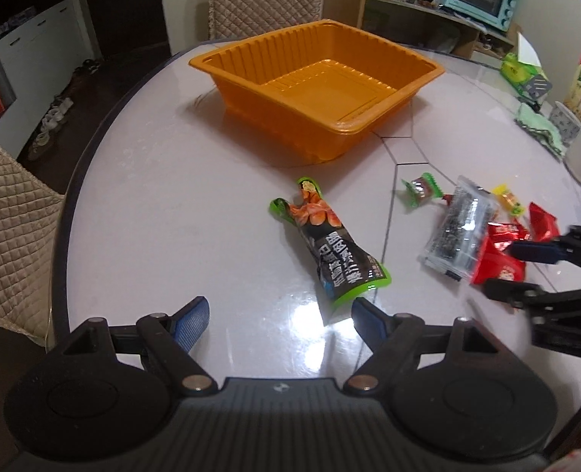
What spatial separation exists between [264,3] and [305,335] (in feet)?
3.701

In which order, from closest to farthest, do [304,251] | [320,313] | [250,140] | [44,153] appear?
1. [320,313]
2. [304,251]
3. [250,140]
4. [44,153]

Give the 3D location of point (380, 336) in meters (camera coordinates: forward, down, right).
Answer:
(0.107, 0.041, 0.037)

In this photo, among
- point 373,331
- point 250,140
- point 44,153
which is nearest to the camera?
point 373,331

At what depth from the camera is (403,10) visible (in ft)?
3.342

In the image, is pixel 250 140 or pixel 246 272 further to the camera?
pixel 250 140

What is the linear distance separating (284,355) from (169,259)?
116mm

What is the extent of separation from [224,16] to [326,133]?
980 mm

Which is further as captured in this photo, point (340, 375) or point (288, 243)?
point (288, 243)

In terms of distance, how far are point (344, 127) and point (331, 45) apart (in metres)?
0.301

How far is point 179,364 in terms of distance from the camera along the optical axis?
66 millimetres

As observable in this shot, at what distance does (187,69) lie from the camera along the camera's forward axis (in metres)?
0.381

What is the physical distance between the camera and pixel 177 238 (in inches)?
8.70

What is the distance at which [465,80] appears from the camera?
448 millimetres

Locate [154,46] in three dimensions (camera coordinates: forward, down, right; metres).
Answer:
(2.109, -1.890, -1.340)

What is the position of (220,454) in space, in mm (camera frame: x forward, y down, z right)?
(38, 39, -12)

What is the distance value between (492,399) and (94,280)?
25.9 centimetres

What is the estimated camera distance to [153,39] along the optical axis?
202.7cm

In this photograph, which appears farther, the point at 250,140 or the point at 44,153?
the point at 44,153

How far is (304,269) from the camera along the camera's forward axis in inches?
8.40

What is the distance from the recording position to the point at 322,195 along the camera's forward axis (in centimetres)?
25.1

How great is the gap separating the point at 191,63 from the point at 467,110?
0.420m

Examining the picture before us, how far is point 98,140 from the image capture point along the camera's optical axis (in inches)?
11.28
